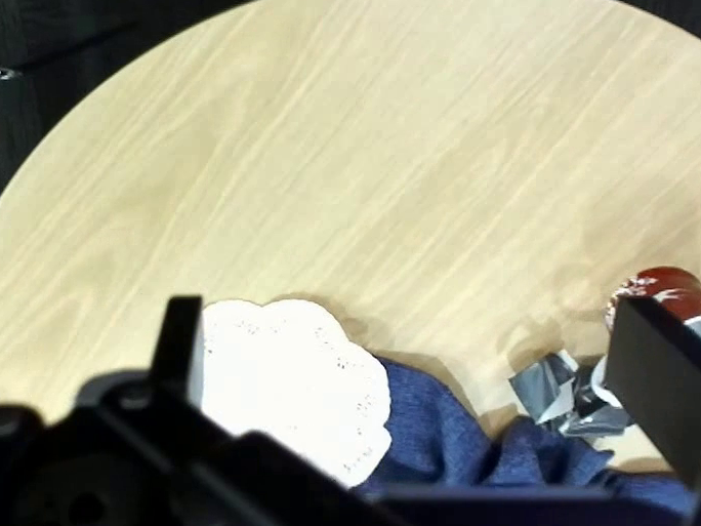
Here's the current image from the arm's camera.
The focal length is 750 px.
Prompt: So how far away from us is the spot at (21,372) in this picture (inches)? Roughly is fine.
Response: 28 inches

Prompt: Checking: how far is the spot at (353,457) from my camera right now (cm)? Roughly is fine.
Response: 74 centimetres

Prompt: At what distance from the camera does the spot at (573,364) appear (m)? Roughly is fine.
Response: 0.72 metres

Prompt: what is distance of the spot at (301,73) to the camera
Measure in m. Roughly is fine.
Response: 0.61 metres

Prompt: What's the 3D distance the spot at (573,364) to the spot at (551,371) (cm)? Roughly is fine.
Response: 3 centimetres

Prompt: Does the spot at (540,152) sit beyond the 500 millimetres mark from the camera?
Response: yep

